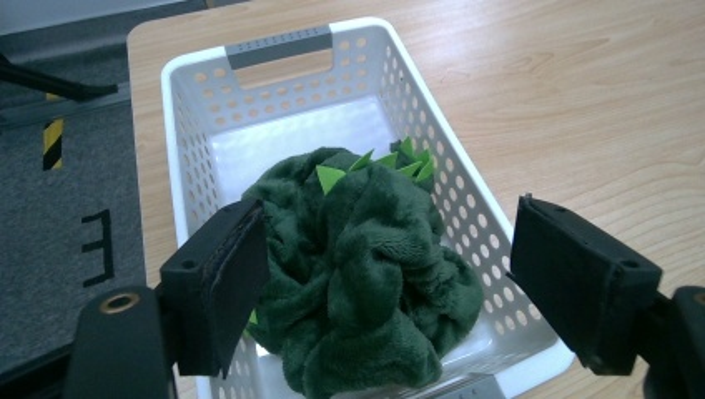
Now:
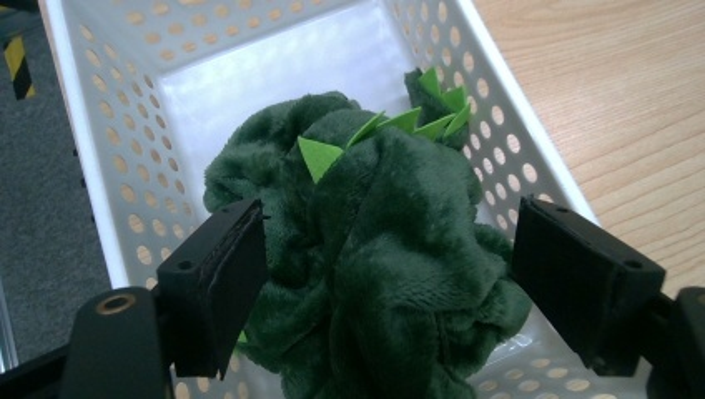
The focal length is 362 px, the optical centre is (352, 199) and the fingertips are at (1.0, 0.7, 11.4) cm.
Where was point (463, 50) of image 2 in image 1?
[427, 125]
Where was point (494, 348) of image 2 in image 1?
[453, 347]
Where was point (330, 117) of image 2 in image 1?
[338, 155]
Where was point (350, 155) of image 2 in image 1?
[350, 175]
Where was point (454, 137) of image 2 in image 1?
[423, 183]
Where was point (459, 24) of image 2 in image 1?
[425, 108]
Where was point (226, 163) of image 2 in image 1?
[259, 189]
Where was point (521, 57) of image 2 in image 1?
[474, 142]
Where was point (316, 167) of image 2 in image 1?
[327, 183]
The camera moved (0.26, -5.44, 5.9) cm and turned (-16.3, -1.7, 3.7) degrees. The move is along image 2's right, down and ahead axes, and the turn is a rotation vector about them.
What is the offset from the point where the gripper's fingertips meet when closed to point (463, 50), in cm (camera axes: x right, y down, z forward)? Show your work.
Same point in image 1: (427, 125)
Lens distortion: small
With the camera's turn undone = (427, 125) rotated by (16.3, 1.7, -3.7) degrees = (438, 1)
Parallax in y = 1 − 50 = -49 px
Pixels from centre = 1 − 199 = -198 px
Depth = (focal length × move down − pixels from centre × move ahead) / parallax = (362 × (-5.44) − (-198) × 5.9) / (-49) = (-1969.28 − (-1168.2)) / (-49) = -801.08 / (-49) = 16.3 cm
Right of the camera = (x − centre x) × depth / focal length = (463 − 352) × 16.3 / 362 = 5.0 cm
Down from the camera = (y − centre y) × depth / focal length = (50 − 199) × 16.3 / 362 = -6.7 cm
From the fingertips = (right, down, depth) − fingertips = (5.0, -6.7, 16.3) − (1.0, 0.7, 11.4) = (4.0, -7.4, 4.9) cm
Would closing now pinch that exact spot? no
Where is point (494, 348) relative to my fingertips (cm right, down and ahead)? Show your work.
Same point in image 1: (453, 347)
Lens distortion: small
With the camera's turn undone = (453, 347) rotated by (16.3, 1.7, -3.7) degrees = (463, 231)
Parallax in y = 231 − 348 = -117 px
Pixels from centre = 231 − 199 = 32 px
Depth = (focal length × move down − pixels from centre × move ahead) / parallax = (362 × (-5.44) − 32 × 5.9) / (-117) = (-1969.28 − 188.8) / (-117) = -2158.08 / (-117) = 18.4 cm
Right of the camera = (x − centre x) × depth / focal length = (494 − 352) × 18.4 / 362 = 7.2 cm
Down from the camera = (y − centre y) × depth / focal length = (348 − 199) × 18.4 / 362 = 7.6 cm
From the fingertips = (right, down, depth) − fingertips = (7.2, 7.6, 18.4) − (1.0, 0.7, 11.4) = (6.2, 6.9, 7.0) cm
Would closing now pinch that exact spot? no
